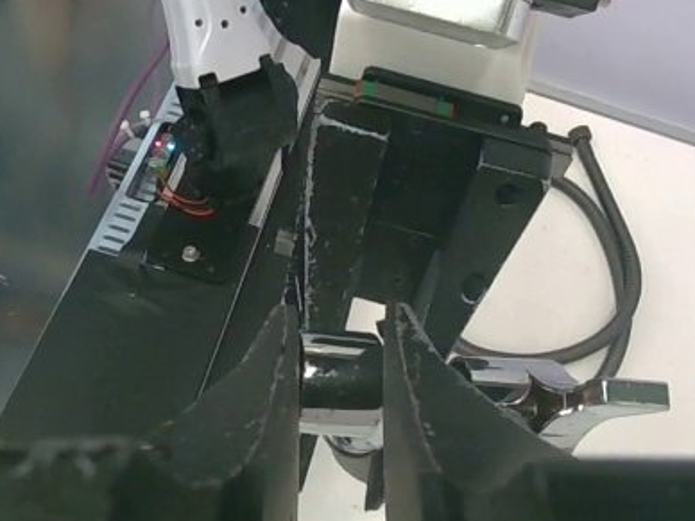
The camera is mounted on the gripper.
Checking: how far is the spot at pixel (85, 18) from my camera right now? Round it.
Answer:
70 cm
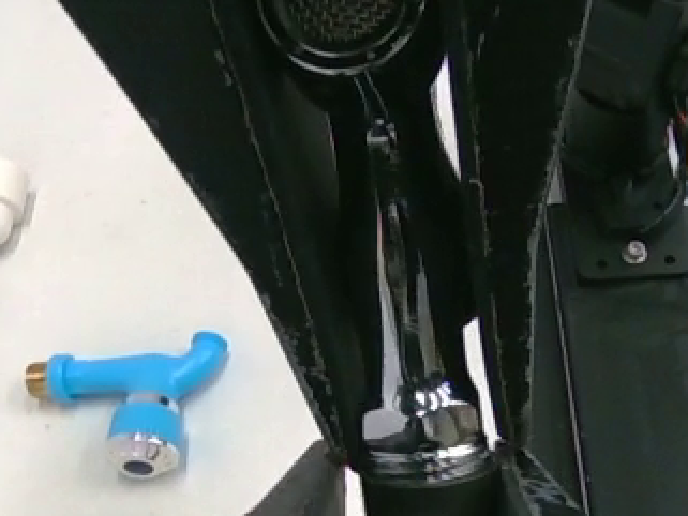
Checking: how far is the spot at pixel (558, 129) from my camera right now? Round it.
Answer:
10 cm
